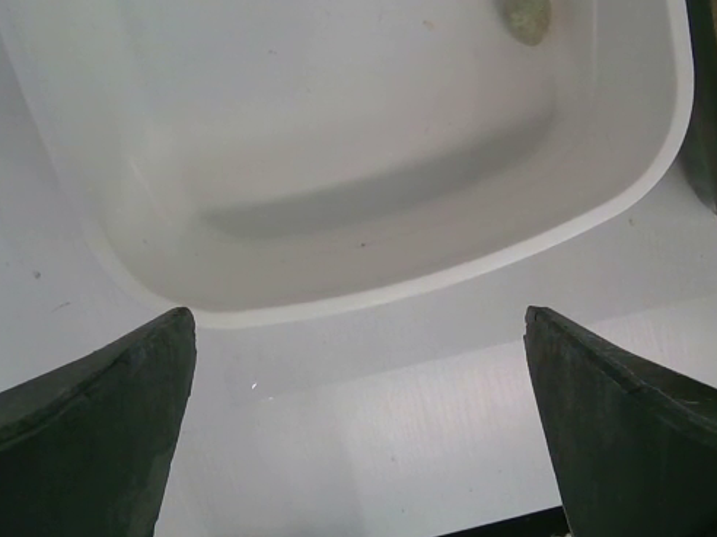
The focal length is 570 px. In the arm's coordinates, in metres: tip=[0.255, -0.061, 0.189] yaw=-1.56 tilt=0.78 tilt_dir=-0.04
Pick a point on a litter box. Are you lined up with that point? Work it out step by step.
Litter box: pixel (299, 122)
Where the gripper would land if lowered vertically: (348, 259)
Gap right in the picture ≈ -0.026 m
Gap up in the picture ≈ 0.074 m
Picture right, in the arm's axes = (cos(yaw), sin(yaw)) = (cos(-1.56), sin(-1.56)) = (0.011, -1.000)
Picture up, in the arm's axes = (-sin(yaw), cos(yaw)) = (1.000, 0.011)
Move = gap right × picture right + gap up × picture up = -0.026 × (0.011, -1.000) + 0.074 × (1.000, 0.011) = (0.074, 0.027) m
Target = tip + move = (0.255, -0.061) + (0.074, 0.027) = (0.329, -0.034) m
Length of the move = √(0.074² + 0.027²) = 0.079 m
Lined up (within 0.02 m)? 0.079 ≥ 0.02, so no
